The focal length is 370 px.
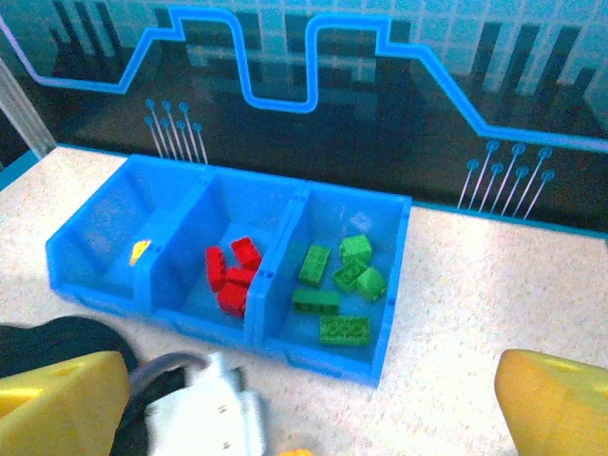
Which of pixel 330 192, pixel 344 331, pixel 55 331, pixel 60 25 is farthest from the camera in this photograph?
pixel 60 25

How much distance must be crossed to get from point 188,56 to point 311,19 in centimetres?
22.5

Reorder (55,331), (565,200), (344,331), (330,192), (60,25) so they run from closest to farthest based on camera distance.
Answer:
(55,331) → (344,331) → (330,192) → (565,200) → (60,25)

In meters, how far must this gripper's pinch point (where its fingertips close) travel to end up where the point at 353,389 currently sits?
0.395

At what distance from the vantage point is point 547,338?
0.482 meters

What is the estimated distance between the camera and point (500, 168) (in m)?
0.589

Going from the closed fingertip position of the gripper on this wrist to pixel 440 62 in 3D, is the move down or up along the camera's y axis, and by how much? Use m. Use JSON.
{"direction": "up", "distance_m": 0.267}

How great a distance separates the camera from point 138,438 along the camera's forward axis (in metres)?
0.221

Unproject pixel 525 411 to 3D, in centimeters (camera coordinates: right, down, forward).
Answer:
(4.9, 4.0, 8.2)

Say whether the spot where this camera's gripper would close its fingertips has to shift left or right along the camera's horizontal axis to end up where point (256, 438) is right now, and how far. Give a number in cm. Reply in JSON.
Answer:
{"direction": "left", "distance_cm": 3.0}

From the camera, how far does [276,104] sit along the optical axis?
0.630 metres

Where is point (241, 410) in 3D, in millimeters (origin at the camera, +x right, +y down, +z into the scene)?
(-37, 105, 218)

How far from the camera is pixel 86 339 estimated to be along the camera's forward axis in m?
0.173

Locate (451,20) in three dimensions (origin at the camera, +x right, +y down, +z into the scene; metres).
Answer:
(0.186, -0.269, 0.468)

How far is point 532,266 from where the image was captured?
0.561 meters

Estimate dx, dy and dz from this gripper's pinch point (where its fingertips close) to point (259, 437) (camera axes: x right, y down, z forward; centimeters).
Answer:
(-2.8, 8.6, 12.3)

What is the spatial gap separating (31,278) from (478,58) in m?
0.744

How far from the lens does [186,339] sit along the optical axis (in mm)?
508

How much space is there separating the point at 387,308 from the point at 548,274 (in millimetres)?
316

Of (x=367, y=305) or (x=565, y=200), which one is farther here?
(x=565, y=200)

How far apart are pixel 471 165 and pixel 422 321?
0.271 meters

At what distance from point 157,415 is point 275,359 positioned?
0.241 meters

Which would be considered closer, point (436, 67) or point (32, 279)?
point (436, 67)

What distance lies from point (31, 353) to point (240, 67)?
0.550 metres

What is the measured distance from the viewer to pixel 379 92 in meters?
0.562

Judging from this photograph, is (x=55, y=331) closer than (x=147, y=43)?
Yes

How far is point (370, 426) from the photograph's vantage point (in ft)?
1.390
